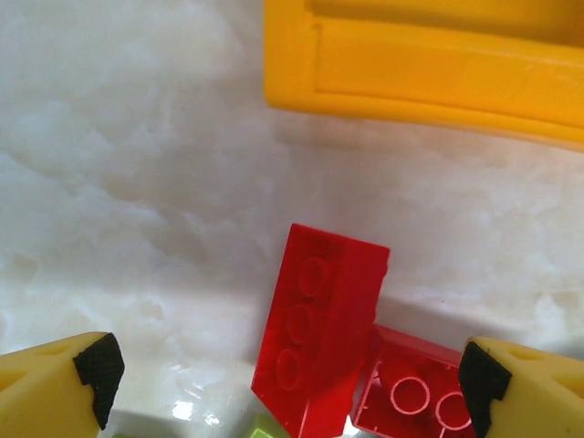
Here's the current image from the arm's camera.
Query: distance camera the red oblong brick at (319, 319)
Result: I'd say 11.1 centimeters.
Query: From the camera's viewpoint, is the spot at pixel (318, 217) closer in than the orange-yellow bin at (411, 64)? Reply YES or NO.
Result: NO.
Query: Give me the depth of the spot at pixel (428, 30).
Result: Looks like 9.7 centimeters.
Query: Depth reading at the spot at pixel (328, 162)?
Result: 14.1 centimeters, roughly.
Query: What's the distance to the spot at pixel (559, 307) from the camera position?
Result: The spot at pixel (559, 307) sits about 14.0 centimeters away.
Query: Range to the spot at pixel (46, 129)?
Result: About 14.3 centimeters.
